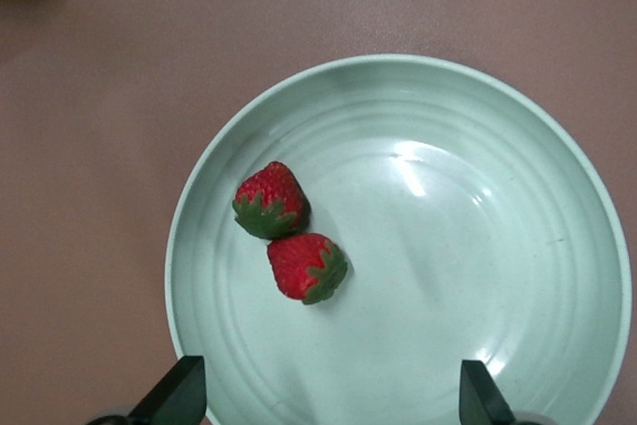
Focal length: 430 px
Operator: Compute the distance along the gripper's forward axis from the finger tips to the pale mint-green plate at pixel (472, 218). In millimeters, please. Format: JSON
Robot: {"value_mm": 37}
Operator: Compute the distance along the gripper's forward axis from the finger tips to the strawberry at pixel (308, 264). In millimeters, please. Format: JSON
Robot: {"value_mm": 23}
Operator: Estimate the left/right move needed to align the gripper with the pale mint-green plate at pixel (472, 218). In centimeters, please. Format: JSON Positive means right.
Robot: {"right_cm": 6.1}
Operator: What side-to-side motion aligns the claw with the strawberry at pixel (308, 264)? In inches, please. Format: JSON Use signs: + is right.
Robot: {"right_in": -0.5}
